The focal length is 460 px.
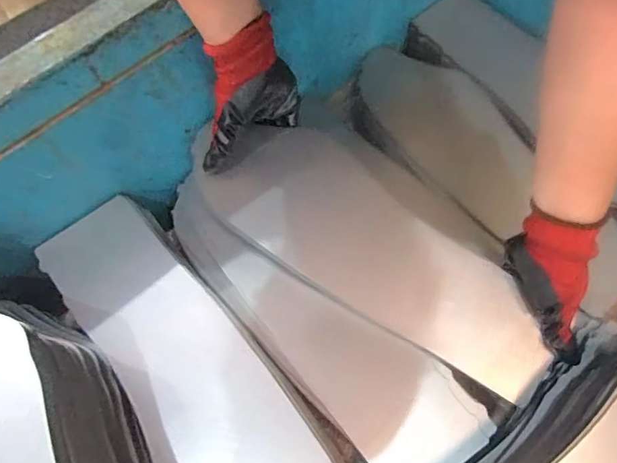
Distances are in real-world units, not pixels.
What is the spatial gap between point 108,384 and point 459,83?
1.874ft

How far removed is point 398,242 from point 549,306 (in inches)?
6.52

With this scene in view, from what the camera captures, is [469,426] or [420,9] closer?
[469,426]

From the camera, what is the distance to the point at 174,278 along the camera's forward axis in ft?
1.627

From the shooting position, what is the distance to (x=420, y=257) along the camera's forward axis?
49.6cm

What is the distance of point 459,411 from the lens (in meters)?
0.437

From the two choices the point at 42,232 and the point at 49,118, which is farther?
the point at 42,232

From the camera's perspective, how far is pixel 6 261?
49.5 cm

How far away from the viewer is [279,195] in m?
0.527

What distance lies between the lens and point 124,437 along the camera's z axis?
42.3 centimetres

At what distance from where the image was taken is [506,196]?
0.574m

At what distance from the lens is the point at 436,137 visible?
0.634 meters

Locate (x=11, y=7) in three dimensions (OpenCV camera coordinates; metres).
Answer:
(-0.916, -0.683, 1.568)

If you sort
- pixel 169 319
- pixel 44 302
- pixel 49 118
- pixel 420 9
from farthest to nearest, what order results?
pixel 420 9 → pixel 44 302 → pixel 169 319 → pixel 49 118

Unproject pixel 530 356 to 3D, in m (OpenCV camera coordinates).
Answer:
(0.222, 0.126, 0.439)

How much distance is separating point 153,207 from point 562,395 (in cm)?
50.2

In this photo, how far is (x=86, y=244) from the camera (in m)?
0.515

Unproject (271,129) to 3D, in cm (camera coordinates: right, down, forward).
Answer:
(-4.0, -11.3, 54.2)

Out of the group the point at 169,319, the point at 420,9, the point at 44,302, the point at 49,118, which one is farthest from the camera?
the point at 420,9

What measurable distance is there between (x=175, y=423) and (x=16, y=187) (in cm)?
26.7

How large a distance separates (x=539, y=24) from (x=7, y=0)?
160.6cm

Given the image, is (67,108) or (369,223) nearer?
(67,108)

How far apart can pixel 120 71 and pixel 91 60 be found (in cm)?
2.9
